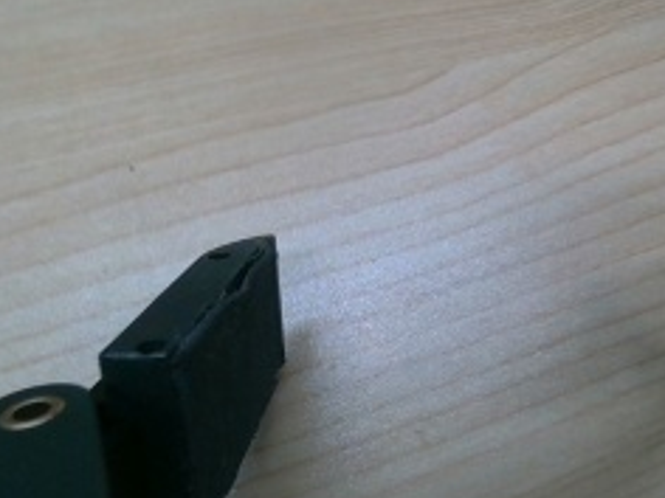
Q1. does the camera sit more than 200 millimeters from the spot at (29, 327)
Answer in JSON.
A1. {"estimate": false}

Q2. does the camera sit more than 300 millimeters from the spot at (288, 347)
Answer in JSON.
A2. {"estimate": false}

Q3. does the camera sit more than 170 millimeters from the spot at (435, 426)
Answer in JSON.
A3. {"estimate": false}

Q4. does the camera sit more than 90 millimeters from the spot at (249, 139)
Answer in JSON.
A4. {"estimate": true}

